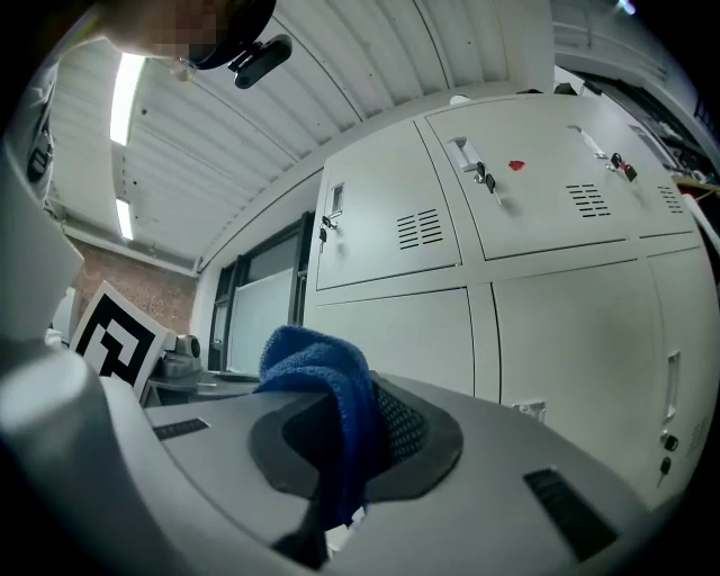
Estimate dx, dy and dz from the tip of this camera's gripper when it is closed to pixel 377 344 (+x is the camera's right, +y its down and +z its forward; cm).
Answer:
(3.0, 3.0, 13.5)

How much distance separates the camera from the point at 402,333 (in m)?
0.23

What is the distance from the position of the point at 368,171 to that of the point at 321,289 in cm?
29.2

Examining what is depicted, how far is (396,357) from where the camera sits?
0.733 ft

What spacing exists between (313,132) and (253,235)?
1.58 meters

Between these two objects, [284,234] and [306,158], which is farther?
[284,234]

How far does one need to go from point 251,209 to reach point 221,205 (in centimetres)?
53.3

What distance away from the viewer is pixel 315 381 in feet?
0.24

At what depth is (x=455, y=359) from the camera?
186 millimetres

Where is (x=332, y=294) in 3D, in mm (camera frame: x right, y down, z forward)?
(-54, 11, 308)

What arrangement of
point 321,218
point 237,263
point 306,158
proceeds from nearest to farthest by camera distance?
point 321,218
point 306,158
point 237,263

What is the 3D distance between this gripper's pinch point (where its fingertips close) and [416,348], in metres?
0.14

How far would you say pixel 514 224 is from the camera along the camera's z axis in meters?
0.18

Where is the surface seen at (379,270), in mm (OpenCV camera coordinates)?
(29, -29, 272)

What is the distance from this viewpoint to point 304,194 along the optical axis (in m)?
1.52

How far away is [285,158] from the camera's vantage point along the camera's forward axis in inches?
53.37

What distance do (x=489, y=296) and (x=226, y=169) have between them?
2.36m

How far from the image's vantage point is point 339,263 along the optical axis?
319mm

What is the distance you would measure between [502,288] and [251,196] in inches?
97.87

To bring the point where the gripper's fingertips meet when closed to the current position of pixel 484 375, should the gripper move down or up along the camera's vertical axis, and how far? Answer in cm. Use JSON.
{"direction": "down", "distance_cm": 5.0}

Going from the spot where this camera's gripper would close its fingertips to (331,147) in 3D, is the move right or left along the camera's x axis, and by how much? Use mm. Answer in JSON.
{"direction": "left", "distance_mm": 258}

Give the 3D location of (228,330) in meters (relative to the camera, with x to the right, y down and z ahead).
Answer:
(-2.161, 0.683, 2.325)

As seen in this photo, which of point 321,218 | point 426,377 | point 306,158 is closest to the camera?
point 426,377

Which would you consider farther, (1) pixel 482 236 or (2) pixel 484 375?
(1) pixel 482 236

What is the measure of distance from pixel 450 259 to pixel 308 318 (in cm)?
26.9

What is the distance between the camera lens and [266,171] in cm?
146.6

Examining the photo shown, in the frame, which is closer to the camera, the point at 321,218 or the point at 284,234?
the point at 321,218
